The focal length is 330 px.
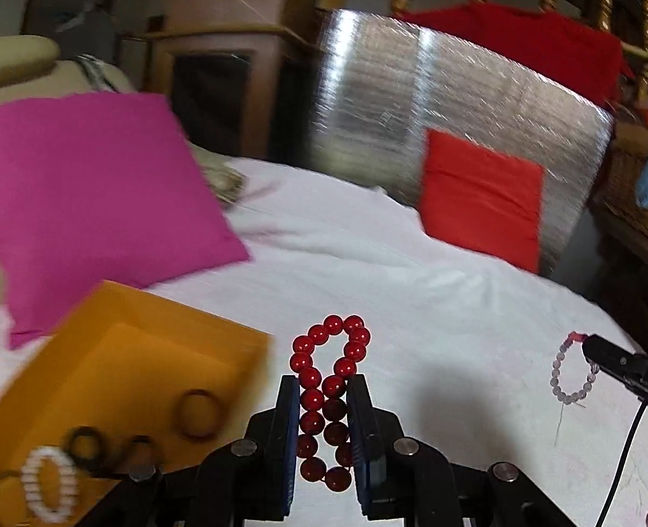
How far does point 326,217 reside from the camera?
2.087ft

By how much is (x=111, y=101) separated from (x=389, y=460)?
574 mm

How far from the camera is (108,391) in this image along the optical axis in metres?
0.247

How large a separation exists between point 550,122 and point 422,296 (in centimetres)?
83.4

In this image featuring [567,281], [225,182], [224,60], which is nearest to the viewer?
[225,182]

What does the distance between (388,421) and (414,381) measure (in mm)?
284

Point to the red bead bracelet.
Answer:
(331, 394)

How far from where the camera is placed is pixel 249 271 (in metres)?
0.495

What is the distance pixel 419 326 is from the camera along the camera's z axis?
43.5cm

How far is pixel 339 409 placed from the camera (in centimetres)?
11.2

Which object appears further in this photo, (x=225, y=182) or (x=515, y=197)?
(x=515, y=197)

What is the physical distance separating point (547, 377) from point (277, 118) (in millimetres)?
908

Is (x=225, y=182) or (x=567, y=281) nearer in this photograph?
(x=225, y=182)

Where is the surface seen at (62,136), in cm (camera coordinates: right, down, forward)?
(-34.9, -18.5, 31.8)

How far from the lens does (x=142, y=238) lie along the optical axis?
0.380 meters

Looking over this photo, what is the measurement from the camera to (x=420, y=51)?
2.733 feet

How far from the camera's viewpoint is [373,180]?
1.067 m

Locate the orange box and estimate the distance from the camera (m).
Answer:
(104,394), 0.244 m

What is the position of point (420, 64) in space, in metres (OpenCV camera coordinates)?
(0.294, -0.619, 0.853)
